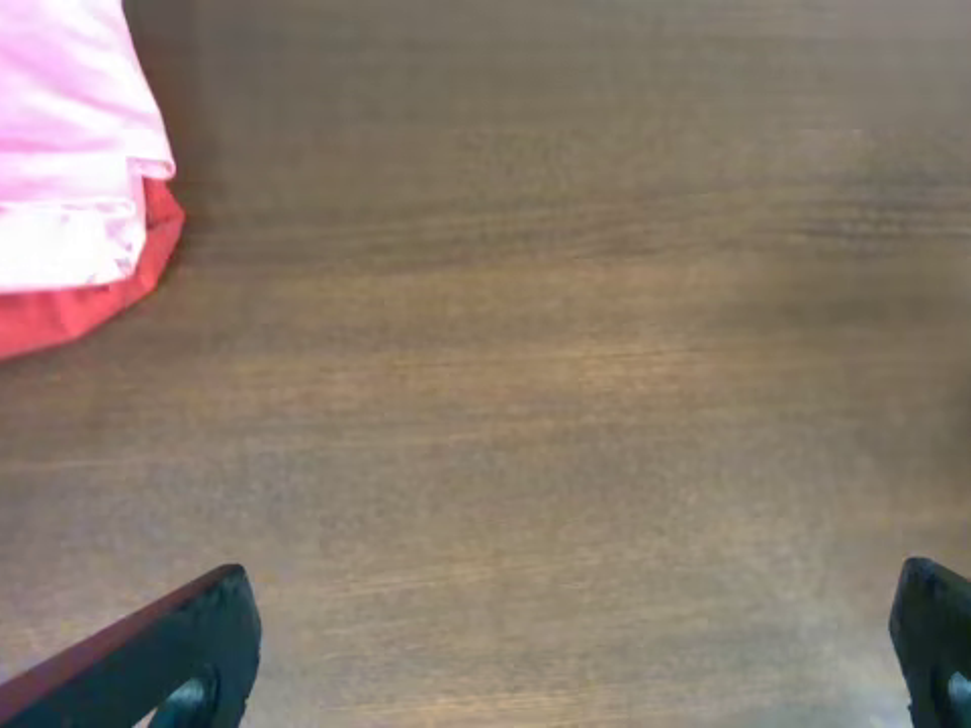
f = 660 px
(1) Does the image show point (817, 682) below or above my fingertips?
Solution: Below
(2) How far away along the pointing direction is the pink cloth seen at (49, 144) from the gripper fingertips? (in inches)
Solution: 10.1 inches
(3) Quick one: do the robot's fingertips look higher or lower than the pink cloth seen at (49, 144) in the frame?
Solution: Lower
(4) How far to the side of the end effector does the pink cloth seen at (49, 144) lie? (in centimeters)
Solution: Left 25.7 centimeters
